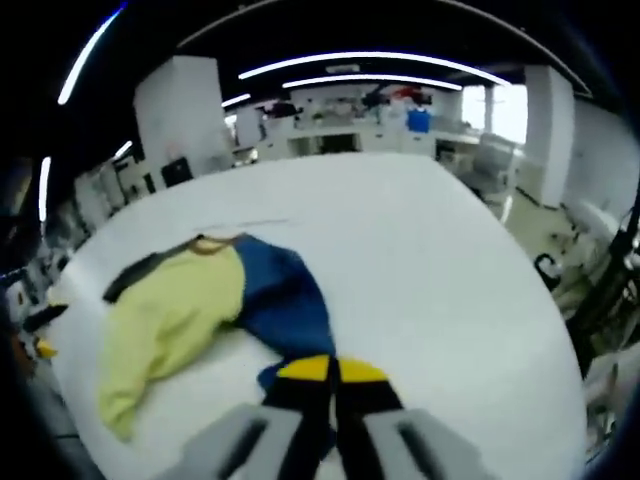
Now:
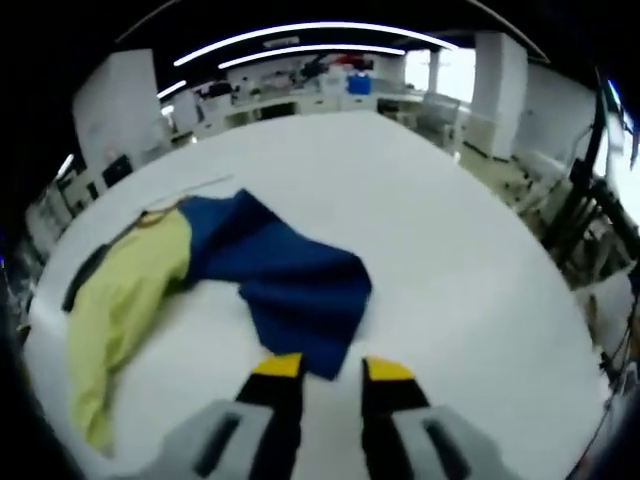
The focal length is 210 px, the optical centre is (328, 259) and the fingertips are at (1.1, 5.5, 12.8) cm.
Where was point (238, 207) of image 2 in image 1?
[290, 264]
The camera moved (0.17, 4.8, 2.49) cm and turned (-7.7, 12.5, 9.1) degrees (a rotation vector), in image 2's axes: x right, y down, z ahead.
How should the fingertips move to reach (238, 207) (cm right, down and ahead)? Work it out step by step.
Match in image 1: (290, 264)
Lens distortion: too large to triangulate
Estimated depth ≈ 19.3 cm
Right of the camera ≈ -9.1 cm
Down from the camera ≈ -5.2 cm
From the fingertips = (right, down, depth) − fingertips = (-9.1, -5.2, 19.3) − (1.1, 5.5, 12.8) = (-10.2, -10.7, 6.5) cm
Would the fingertips close on that exact spot? no
